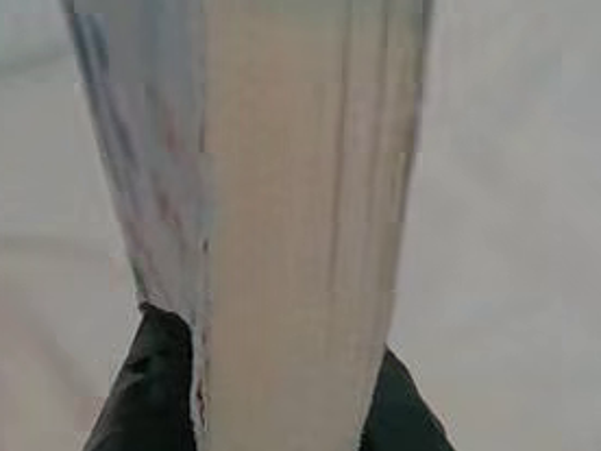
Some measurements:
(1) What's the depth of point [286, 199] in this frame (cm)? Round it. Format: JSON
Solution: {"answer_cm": 6}
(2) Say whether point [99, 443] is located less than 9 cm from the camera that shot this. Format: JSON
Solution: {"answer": true}
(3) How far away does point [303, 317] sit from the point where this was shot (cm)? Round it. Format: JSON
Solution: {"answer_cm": 6}
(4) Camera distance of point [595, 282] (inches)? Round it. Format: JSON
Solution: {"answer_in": 23}
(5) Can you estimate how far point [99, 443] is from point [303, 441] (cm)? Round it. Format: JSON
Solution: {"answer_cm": 2}
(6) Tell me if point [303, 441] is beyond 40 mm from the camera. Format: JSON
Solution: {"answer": true}
